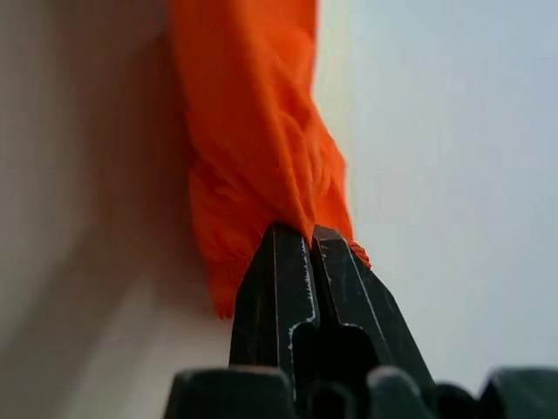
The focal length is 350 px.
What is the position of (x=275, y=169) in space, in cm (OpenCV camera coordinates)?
(0.0, -0.9, 8.1)

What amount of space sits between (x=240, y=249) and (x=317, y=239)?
0.131ft

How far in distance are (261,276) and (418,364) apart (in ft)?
0.102

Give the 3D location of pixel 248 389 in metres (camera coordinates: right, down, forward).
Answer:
(-0.003, 0.024, 0.046)

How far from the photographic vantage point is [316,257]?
0.072 m

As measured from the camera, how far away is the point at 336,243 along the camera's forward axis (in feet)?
0.244

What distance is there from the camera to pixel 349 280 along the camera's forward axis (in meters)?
0.066

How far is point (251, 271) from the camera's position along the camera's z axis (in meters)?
0.070

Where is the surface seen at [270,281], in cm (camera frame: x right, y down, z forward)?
(-0.1, 1.4, 6.4)

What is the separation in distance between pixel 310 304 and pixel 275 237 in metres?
0.018

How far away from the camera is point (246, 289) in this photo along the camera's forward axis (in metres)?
0.067

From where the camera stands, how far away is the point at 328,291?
6.3 centimetres

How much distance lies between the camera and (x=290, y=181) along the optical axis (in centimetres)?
8.0

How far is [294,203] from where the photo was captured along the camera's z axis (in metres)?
0.080

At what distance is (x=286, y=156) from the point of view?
0.081 m

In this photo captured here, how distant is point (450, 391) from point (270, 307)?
31 millimetres
